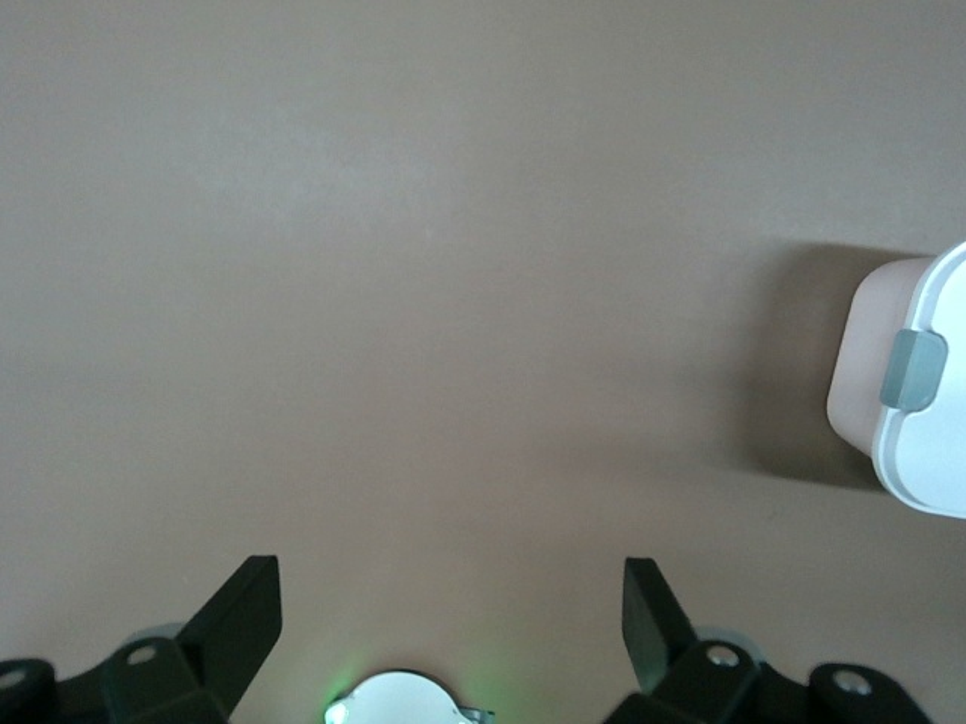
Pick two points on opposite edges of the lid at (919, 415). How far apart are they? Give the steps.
Actual span ≈ 19.2 cm
Opposite edges: (919, 284), (919, 509)
Span in the image = 509 − 284 = 225 px
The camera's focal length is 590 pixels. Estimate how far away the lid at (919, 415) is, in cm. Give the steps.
Distance from the camera = focal length × actual span / span in the image = 590 × 19.2 / 225 = 50.3 cm
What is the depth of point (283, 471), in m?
0.672
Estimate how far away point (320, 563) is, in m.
0.692
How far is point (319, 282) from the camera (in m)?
0.632
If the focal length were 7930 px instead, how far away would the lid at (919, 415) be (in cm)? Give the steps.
Distance from the camera = focal length × actual span / span in the image = 7930 × 19.2 / 225 = 676.7 cm
